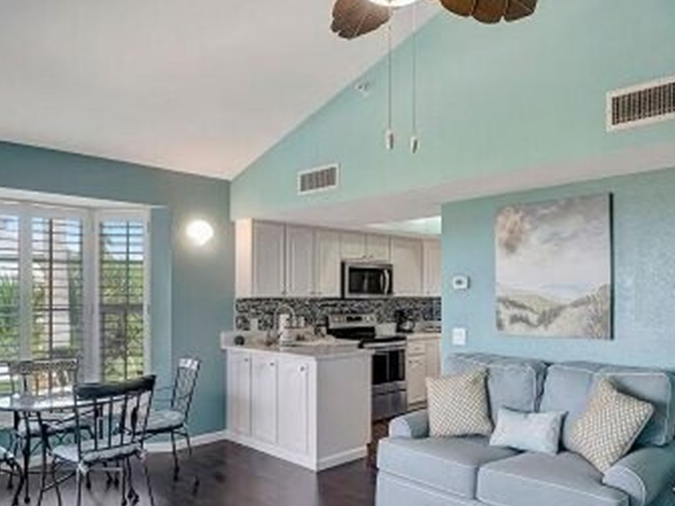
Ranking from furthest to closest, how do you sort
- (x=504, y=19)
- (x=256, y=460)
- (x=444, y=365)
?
(x=256, y=460), (x=444, y=365), (x=504, y=19)

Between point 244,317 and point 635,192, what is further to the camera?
point 244,317

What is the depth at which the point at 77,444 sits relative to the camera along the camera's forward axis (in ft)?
12.2

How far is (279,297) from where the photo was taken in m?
5.90

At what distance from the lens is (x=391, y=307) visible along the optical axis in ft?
23.2

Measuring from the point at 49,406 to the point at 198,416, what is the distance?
174 cm

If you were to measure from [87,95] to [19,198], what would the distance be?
135cm

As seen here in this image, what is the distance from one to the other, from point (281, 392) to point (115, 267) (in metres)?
1.88

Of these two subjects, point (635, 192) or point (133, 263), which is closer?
point (635, 192)

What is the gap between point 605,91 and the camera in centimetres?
274

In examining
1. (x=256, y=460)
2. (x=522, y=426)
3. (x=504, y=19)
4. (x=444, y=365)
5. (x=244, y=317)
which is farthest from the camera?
(x=244, y=317)

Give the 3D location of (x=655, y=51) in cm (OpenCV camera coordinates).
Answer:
(155, -98, 256)

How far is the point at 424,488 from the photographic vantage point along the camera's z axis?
3040mm

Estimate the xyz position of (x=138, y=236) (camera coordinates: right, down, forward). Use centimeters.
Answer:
(-170, -12, 545)

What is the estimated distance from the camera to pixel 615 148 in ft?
8.87

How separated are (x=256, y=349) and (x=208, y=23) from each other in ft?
8.97

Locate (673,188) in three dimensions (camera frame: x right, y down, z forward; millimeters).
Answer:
(1917, -371, 2932)

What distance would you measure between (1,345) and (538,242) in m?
4.18

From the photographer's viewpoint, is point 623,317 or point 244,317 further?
point 244,317

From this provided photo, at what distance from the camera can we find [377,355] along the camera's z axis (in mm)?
5969

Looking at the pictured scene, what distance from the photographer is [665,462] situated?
249cm

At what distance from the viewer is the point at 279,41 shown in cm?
375

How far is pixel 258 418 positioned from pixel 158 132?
249 centimetres
